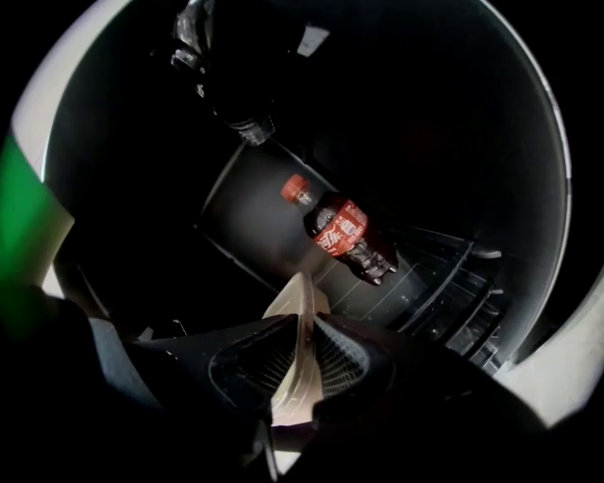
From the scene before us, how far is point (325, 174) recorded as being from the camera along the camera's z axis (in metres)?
0.291

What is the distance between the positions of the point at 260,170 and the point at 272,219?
0.397 ft

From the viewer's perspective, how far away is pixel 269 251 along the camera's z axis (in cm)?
36.3

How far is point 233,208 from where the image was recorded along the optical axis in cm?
34.0

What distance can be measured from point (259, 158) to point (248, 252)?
0.782 feet

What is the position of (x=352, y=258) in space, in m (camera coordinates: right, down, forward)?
(0.053, 0.017, 0.151)

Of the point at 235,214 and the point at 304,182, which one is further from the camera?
the point at 235,214

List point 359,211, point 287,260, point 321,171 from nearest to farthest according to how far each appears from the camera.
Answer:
point 359,211 → point 321,171 → point 287,260

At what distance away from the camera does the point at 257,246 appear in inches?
14.28

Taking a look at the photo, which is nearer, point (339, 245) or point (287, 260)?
point (339, 245)

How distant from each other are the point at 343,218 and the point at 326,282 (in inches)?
9.84

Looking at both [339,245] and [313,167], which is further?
[313,167]

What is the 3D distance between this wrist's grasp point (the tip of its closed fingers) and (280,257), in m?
0.262

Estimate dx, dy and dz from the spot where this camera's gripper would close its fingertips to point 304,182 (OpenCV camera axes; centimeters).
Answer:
(0.8, -11.6, 3.8)

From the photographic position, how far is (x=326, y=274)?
0.348 m

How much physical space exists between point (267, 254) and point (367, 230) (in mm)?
279

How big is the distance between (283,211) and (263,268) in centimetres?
16.3

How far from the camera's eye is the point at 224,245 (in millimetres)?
372

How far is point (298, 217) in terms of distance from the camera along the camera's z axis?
331 millimetres

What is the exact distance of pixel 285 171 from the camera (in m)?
0.306

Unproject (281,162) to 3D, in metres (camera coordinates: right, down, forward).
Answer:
(-0.051, -0.183, 0.301)

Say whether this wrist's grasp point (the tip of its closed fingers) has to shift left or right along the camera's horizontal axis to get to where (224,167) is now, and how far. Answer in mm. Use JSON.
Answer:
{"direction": "left", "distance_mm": 192}

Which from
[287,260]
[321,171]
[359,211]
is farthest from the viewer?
[287,260]

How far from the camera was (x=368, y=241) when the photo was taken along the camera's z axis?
0.469 feet

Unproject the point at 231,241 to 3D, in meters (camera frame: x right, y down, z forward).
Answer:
(-0.197, -0.001, 0.367)

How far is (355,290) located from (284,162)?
13.79 inches
